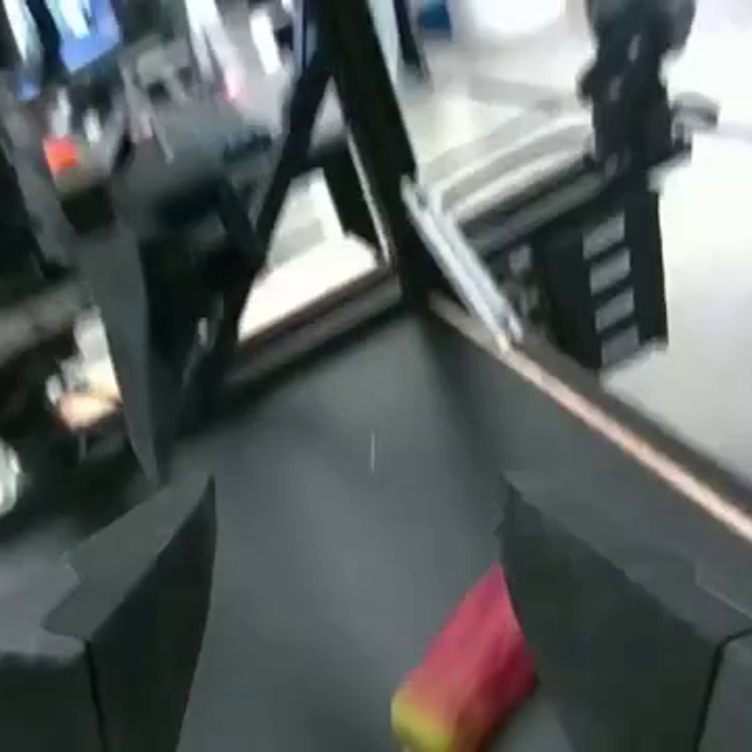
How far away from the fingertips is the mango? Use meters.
0.216 m

